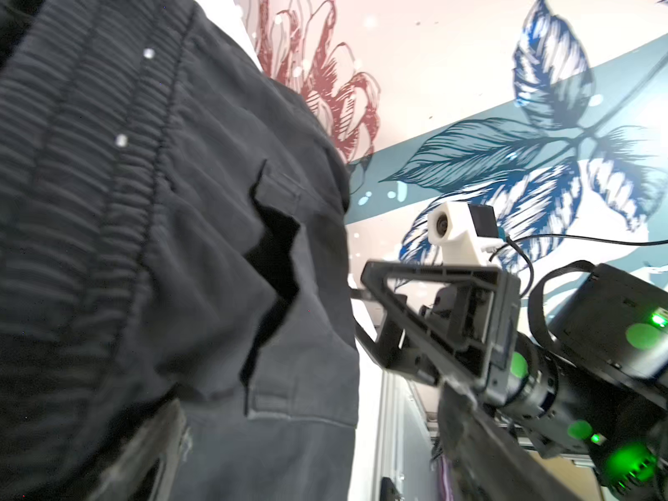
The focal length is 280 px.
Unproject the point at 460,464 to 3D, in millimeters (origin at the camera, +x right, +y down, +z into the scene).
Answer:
(37, 59, 88)

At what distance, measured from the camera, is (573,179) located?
13.88 inches

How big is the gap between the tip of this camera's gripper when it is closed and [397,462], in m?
0.418

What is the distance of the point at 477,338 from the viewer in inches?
6.28

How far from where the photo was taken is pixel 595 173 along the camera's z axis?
0.345 m

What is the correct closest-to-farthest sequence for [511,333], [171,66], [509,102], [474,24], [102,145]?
1. [102,145]
2. [171,66]
3. [511,333]
4. [474,24]
5. [509,102]

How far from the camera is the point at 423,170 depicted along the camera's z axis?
380mm

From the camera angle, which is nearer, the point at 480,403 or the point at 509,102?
the point at 480,403

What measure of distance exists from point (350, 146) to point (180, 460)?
1.182 ft

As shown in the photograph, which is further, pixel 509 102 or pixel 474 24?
pixel 509 102

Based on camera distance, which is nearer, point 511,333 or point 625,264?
point 511,333

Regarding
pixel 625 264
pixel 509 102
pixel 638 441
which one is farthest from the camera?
pixel 625 264

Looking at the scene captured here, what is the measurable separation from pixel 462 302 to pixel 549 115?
0.897ft

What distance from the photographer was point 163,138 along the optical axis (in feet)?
0.285

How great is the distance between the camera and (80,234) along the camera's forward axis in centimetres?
6.4

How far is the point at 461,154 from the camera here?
36.1 cm

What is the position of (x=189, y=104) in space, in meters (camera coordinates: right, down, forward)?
(-0.055, -0.051, 0.101)

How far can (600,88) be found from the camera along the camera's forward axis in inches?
11.87

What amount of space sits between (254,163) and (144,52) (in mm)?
57

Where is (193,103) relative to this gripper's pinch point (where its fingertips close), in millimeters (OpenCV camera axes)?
(-46, -101, 6)

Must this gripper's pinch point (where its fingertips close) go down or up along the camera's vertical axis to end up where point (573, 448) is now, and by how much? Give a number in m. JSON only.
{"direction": "down", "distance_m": 0.082}

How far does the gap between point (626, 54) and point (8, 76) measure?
0.437 m

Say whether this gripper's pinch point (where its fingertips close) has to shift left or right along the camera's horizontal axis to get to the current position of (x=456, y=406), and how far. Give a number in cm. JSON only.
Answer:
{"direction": "right", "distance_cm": 4.5}

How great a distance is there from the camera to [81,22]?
75 mm

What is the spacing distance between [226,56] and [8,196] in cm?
10.3

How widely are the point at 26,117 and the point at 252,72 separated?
107mm

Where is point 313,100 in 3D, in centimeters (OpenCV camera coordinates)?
(-2.8, -18.2, 35.9)
